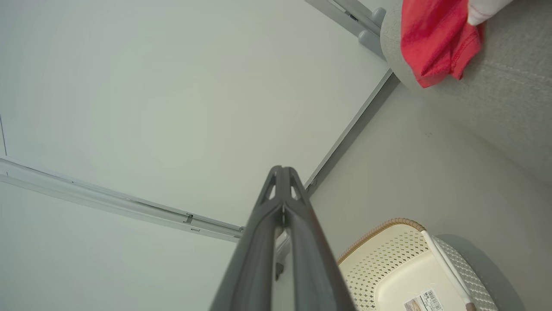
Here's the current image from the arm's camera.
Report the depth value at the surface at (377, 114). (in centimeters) It's about 80.4 cm away.
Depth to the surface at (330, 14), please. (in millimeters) Approximately 617 mm.
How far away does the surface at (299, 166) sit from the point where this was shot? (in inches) Maybe 35.7 in.
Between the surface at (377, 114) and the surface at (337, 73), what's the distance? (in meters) Roughly 0.236 m in a straight line.
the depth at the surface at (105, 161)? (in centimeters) Its depth is about 77.6 cm.
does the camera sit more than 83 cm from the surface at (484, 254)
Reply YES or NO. NO.
